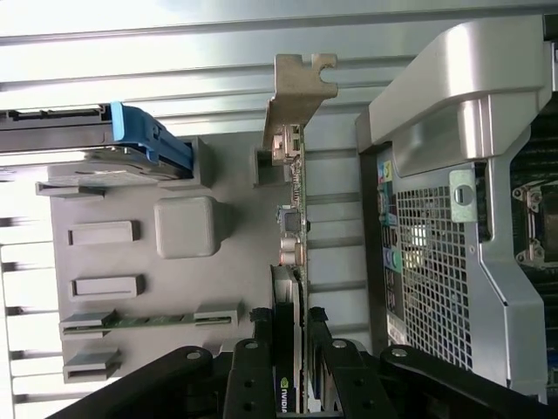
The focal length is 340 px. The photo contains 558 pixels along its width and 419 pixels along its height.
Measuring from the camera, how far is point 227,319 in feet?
0.92

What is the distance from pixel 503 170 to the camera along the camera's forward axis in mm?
157

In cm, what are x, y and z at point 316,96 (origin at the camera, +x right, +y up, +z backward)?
(1.3, 4.0, -11.8)

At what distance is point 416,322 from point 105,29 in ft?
1.17

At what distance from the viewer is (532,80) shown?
0.462 feet

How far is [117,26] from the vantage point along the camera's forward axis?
12.06 inches

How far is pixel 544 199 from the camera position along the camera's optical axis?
292 mm

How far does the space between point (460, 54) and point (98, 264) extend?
302 millimetres

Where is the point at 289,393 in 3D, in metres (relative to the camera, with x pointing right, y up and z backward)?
(0.004, -0.072, -0.137)

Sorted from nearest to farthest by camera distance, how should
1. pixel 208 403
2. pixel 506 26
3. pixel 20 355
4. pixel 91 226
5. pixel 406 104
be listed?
pixel 208 403 < pixel 506 26 < pixel 406 104 < pixel 91 226 < pixel 20 355

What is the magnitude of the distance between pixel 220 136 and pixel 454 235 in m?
0.20

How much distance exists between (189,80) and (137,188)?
0.11 meters

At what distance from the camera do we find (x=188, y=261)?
30.1 centimetres

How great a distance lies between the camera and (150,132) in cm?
16.8

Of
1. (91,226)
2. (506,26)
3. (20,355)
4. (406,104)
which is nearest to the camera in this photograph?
(506,26)

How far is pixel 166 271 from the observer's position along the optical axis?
0.30 metres

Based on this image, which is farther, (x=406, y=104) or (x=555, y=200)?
(x=555, y=200)

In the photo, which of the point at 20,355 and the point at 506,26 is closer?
the point at 506,26

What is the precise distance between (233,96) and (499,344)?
266 millimetres

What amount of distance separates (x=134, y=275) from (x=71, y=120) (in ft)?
0.58

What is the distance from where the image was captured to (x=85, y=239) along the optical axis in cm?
28.9

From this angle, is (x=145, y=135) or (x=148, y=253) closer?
(x=145, y=135)

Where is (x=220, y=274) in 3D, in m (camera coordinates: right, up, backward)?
(-0.051, -0.054, -0.303)
